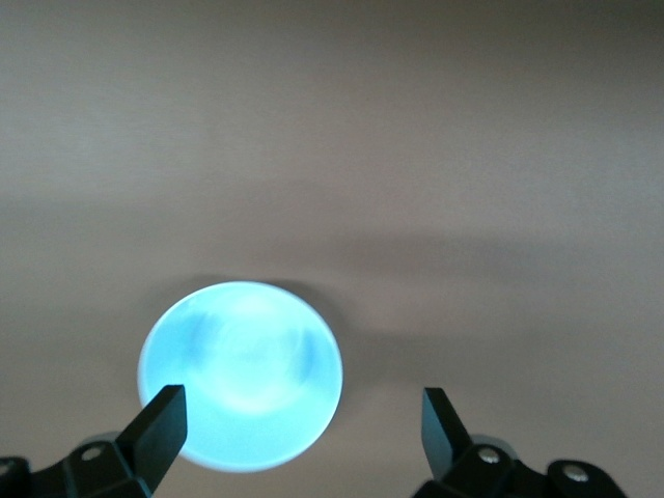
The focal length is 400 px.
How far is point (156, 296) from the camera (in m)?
0.28
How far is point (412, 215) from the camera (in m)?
0.28
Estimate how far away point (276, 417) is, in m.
0.28
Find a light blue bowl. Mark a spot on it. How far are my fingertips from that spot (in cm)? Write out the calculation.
Where the fingertips would meet: pixel (308, 396), depth ≈ 16.4 cm
Light blue bowl: pixel (254, 357), depth ≈ 27.7 cm
Ahead = object depth - fingertip depth = 27.7 - 16.4 = 11.3 cm
Right of the fingertips ≈ -4.4 cm
Down from the fingertips ≈ 1.4 cm
Distance = sqrt(ahead^2 + right^2 + down^2) = sqrt(11.3^2 + (-4.4)^2 + 1.4^2) = 12.2 cm
